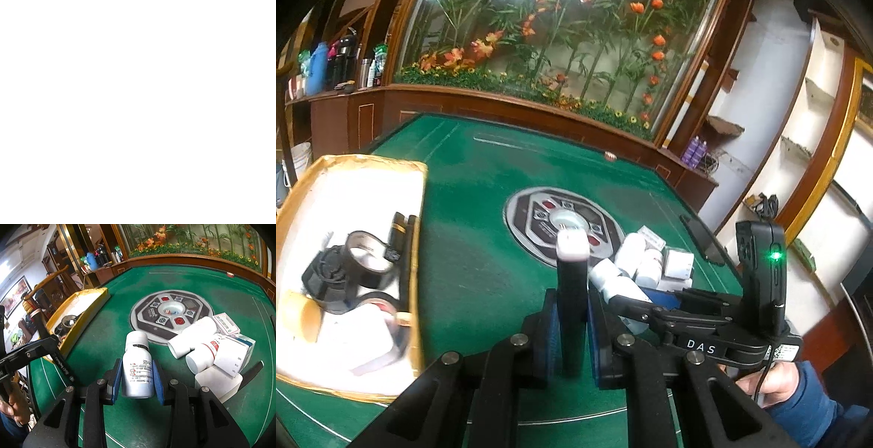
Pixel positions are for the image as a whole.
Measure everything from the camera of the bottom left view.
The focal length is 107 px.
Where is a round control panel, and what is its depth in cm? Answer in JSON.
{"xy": [171, 313], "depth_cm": 22.0}
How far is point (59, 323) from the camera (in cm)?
31.7
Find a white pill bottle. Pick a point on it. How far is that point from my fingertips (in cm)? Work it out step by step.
Where the fingertips would meet: pixel (137, 365), depth ~ 12.9 cm
White pill bottle: pixel (137, 365), depth ~ 10.1 cm
Ahead = object depth - fingertip depth = 10.1 - 12.9 = -2.8 cm
Right of the fingertips ~ 0.0 cm
Down from the fingertips ~ -0.8 cm
Straight-line distance = sqrt(ahead**2 + right**2 + down**2) = sqrt((-2.8)**2 + 0.0**2 + (-0.8)**2) = 2.9 cm
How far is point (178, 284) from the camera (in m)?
0.309
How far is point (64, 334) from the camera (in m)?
0.250
